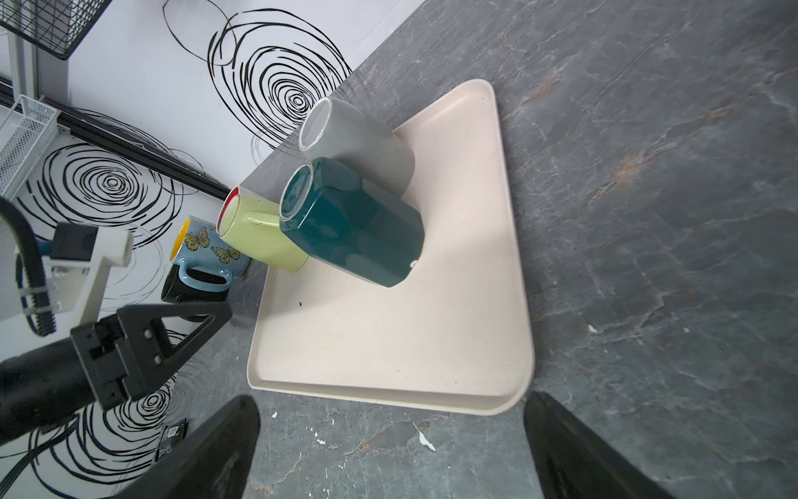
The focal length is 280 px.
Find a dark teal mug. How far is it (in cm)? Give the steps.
Location: (353, 226)
Edges: (327, 262), (375, 184)
Apparent span = sqrt((375 - 327)**2 + (262 - 184)**2) = 92 px
Real span ~ 7.3 cm
Distance = focal length * real span / apparent span = 280 * 7.3 / 92 = 22.2 cm
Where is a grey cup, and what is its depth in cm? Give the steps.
Location: (342, 134)
Edges: (304, 121), (414, 167)
Apparent span = sqrt((414 - 304)**2 + (167 - 121)**2) = 119 px
Real span ~ 11.6 cm
Distance = focal length * real span / apparent span = 280 * 11.6 / 119 = 27.3 cm
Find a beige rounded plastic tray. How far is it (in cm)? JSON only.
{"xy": [428, 344], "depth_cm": 22.5}
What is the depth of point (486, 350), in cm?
19.2
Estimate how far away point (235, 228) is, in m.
0.34
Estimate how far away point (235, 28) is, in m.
0.51
